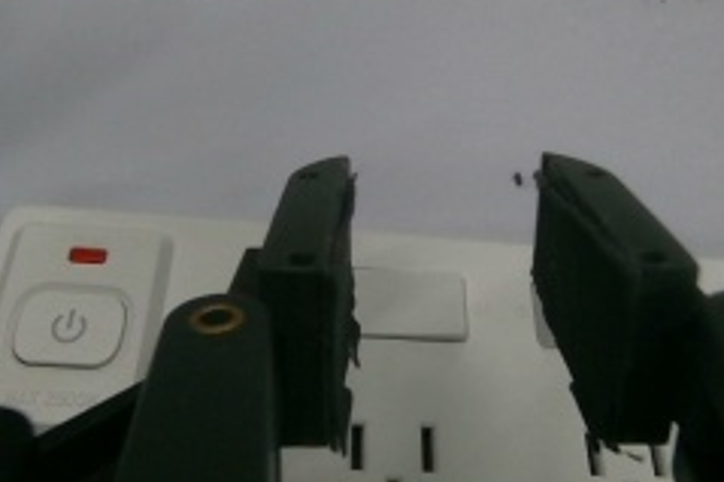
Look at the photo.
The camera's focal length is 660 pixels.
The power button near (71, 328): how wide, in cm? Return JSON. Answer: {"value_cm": 1.8}
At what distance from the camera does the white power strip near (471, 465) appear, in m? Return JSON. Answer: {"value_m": 0.117}
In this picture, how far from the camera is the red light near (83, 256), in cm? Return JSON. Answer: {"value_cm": 12.3}
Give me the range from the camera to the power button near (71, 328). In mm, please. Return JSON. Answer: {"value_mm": 115}
